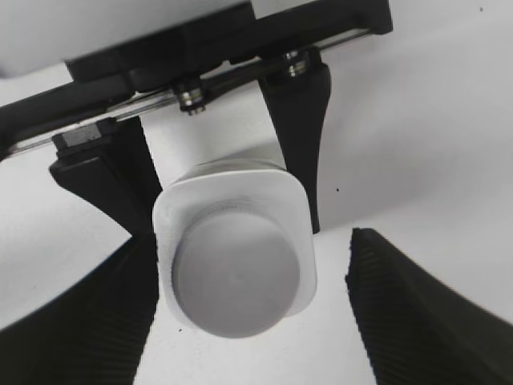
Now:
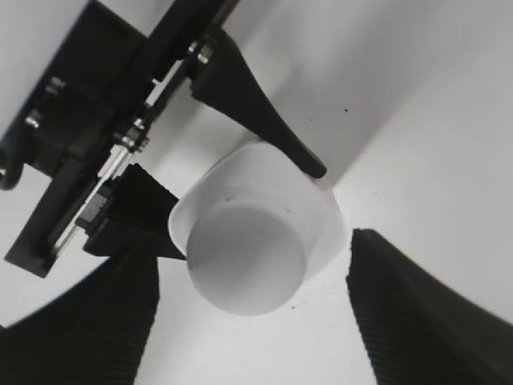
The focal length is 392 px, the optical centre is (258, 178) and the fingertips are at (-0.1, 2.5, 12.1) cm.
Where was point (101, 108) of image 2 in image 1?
[187, 58]
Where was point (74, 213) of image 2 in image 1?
[59, 127]
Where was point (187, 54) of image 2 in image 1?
[283, 58]
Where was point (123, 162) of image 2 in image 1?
[140, 111]
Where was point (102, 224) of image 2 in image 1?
[88, 159]
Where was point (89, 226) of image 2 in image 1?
[64, 149]
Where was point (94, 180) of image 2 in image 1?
[101, 110]
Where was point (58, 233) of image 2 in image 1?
[29, 135]
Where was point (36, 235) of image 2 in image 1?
[10, 122]
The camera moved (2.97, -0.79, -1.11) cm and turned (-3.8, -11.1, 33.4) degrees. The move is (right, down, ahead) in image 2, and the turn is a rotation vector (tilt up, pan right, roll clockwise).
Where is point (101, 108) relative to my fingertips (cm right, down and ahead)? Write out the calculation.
Match in image 1: (187, 58)
Lens distortion: small
With the camera's turn undone = (187, 58) rotated by (3.8, 11.1, -33.4) degrees = (198, 72)
Disparity in x = 198 - 101 = 97 px
Pixels from centre = 198 - 258 = -60 px
Depth = (focal length * move right - pixels from centre * move ahead) / disparity = (392 * 2.97 - (-60) * (-1.11)) / 97 = (1164.24 - 66.6) / 97 = 1097.64 / 97 = 11.3 cm
Right of the camera = (x - centre x) * depth / focal length = (101 - 258) * 11.3 / 392 = -4.5 cm
Down from the camera = (y - centre y) * depth / focal length = (108 - 178) * 11.3 / 392 = -2.0 cm
From the fingertips = (right, down, depth) - fingertips = (-4.5, -2.0, 11.3) - (-0.1, 2.5, 12.1) = (-4.4, -4.5, -0.8) cm
Between the fingers? no
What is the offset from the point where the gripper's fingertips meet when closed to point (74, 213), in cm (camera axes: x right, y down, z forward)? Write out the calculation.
Match in image 1: (59, 127)
Lens distortion: small
With the camera's turn undone = (59, 127) rotated by (3.8, 11.1, -33.4) degrees = (140, 196)
Disparity in x = 140 - 74 = 66 px
Pixels from centre = 140 - 258 = -118 px
Depth = (focal length * move right - pixels from centre * move ahead) / disparity = (392 * 2.97 - (-118) * (-1.11)) / 66 = (1164.24 - 130.98) / 66 = 1033.26 / 66 = 15.7 cm
Right of the camera = (x - centre x) * depth / focal length = (74 - 258) * 15.7 / 392 = -7.4 cm
Down from the camera = (y - centre y) * depth / focal length = (213 - 178) * 15.7 / 392 = 1.4 cm
From the fingertips = (right, down, depth) - fingertips = (-7.4, 1.4, 15.7) - (-0.1, 2.5, 12.1) = (-7.3, -1.1, 3.6) cm
Between the fingers? no
